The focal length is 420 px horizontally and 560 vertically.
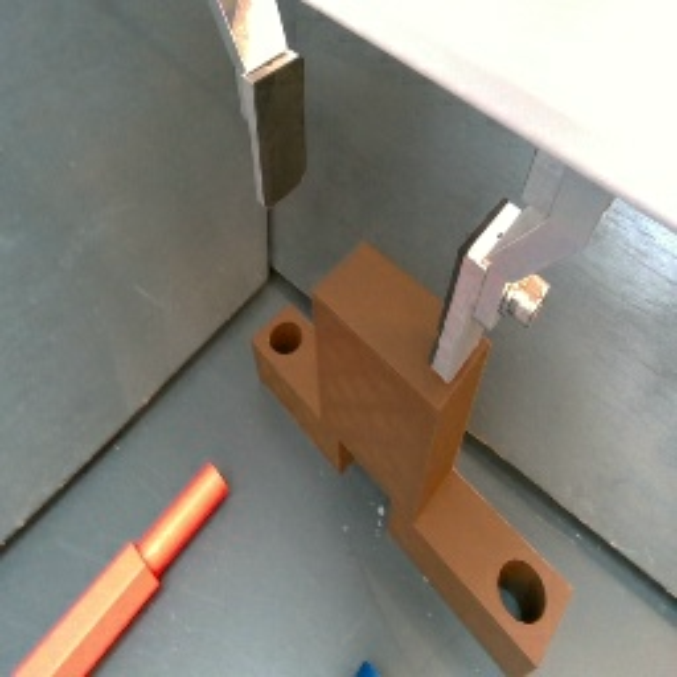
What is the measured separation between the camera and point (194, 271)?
0.827ft

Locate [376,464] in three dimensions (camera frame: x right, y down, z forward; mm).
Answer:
(21, 41, 185)

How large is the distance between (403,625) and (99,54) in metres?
0.237

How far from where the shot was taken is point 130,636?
0.633 feet

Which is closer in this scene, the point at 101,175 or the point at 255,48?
the point at 255,48

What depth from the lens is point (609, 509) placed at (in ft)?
0.653

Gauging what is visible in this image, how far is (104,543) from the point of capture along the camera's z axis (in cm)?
21.5

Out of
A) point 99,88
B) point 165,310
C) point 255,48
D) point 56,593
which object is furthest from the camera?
point 165,310

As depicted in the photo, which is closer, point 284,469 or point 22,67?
point 22,67

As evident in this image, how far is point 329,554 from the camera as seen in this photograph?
8.26 inches

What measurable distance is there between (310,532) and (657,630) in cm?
16.4

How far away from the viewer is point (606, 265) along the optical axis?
20.3cm

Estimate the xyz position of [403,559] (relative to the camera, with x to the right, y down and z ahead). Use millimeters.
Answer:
(37, 82, 208)

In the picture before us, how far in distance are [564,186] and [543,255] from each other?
0.014m

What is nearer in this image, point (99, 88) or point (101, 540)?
point (99, 88)

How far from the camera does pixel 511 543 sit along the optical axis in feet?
0.588

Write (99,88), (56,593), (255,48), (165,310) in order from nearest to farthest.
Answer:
1. (255,48)
2. (99,88)
3. (56,593)
4. (165,310)

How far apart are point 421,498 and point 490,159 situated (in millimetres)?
146

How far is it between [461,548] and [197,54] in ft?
0.736

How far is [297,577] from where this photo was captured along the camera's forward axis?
204 mm

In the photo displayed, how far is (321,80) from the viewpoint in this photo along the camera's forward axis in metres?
0.283

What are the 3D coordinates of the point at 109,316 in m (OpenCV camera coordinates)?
(-0.116, -0.010, 0.216)

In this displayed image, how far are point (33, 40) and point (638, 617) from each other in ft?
1.052
